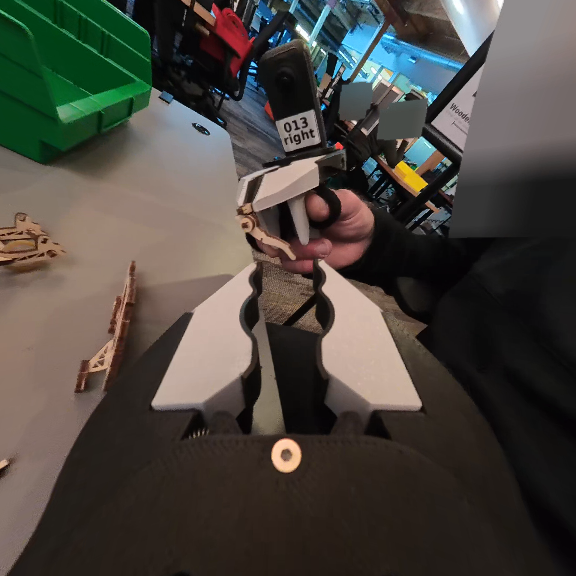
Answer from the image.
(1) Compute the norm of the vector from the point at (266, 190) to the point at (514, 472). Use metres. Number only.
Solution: 0.226
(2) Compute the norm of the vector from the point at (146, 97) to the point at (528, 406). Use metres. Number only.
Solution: 0.516
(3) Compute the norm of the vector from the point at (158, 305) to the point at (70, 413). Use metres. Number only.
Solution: 0.087
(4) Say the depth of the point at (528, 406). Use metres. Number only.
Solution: 0.167
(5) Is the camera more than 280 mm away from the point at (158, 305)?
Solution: No
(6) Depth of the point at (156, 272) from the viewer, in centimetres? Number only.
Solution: 21.7
